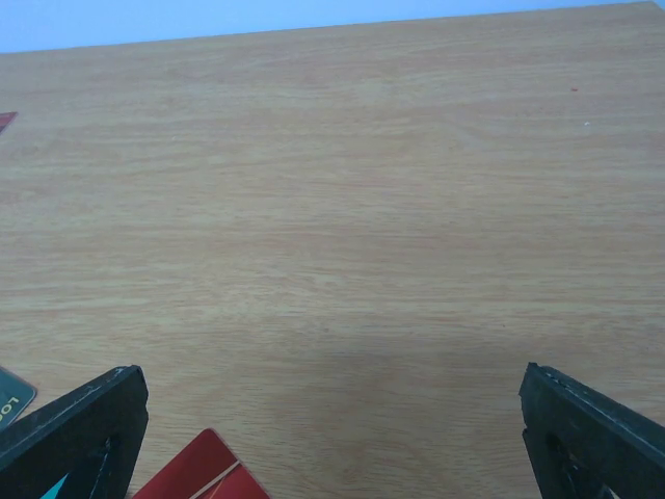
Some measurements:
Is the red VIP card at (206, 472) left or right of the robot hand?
Left.

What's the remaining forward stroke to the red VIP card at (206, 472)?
Approx. 2.4 centimeters.

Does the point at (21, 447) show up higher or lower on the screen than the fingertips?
Lower.

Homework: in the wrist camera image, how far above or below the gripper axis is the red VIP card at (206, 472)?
6.4 centimeters down.

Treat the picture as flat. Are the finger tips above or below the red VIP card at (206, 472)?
Above.

